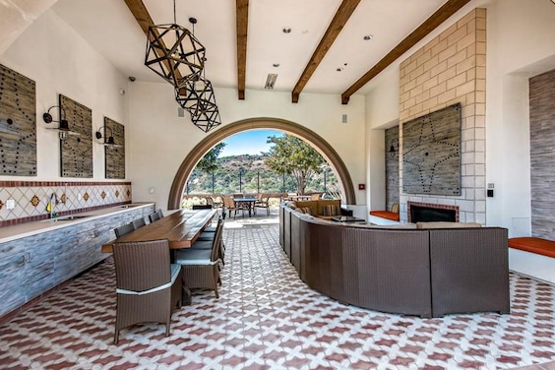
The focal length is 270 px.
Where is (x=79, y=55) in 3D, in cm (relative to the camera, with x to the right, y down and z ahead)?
(-349, -228, 483)

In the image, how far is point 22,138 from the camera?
3517mm

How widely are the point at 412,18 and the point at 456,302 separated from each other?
14.0 feet

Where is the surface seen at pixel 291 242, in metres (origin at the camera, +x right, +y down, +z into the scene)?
(0.24, 0.95, 4.49)

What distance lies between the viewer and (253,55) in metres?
5.68

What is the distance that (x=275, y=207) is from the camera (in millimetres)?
13429

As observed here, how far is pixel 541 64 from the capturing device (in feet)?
11.9

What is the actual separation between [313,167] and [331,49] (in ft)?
21.1

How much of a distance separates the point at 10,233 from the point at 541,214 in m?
6.71

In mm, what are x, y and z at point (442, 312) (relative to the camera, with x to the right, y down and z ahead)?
(1661, 1282, 2694)

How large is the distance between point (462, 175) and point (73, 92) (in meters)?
6.68

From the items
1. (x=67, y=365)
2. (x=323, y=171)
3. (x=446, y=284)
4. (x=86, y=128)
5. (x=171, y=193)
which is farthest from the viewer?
(x=323, y=171)

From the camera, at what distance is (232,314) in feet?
9.45

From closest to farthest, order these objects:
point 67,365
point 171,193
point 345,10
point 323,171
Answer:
point 67,365, point 345,10, point 171,193, point 323,171

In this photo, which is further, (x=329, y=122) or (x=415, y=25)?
(x=329, y=122)

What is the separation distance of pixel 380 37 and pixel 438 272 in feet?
14.0

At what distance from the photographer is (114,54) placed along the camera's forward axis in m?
5.64

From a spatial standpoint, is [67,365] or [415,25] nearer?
[67,365]

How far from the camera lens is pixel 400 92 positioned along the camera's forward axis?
6.25 metres

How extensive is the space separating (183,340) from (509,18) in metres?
5.86

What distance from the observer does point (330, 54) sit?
5.62 metres

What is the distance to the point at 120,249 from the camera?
7.52 ft

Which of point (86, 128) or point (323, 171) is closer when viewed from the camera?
point (86, 128)
